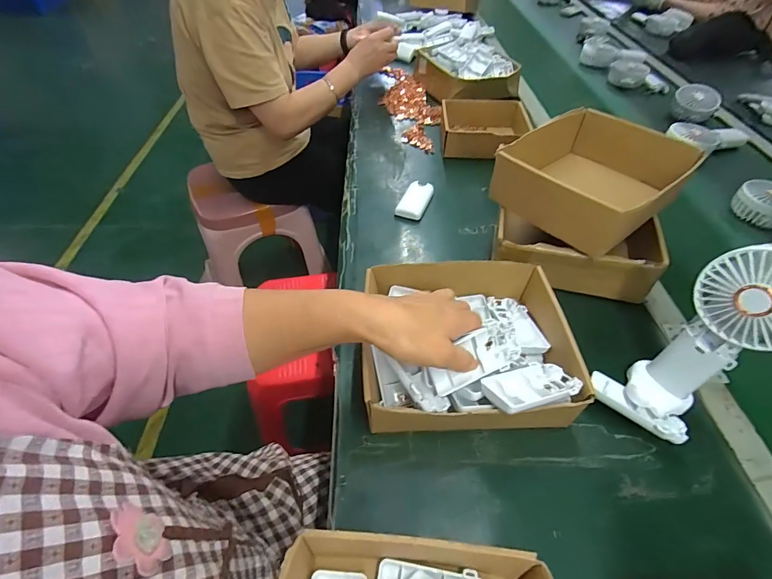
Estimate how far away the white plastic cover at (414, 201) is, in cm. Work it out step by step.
Edges: (426, 183), (408, 219)
Real span ≈ 6.9 cm
Span in the image = √((426 − 408)² + (219 − 183)²) = 40 px
Focal length ≈ 390 px
Depth = focal length × real span ÷ span in the image = 390 × 6.9 ÷ 40 = 67.3 cm
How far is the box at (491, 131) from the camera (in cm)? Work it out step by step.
Edges: (441, 126), (532, 127)
Real span ≈ 18.4 cm
Span in the image = √((532 − 441)² + (127 − 126)²) = 91 px
Depth = focal length × real span ÷ span in the image = 390 × 18.4 ÷ 91 = 78.9 cm
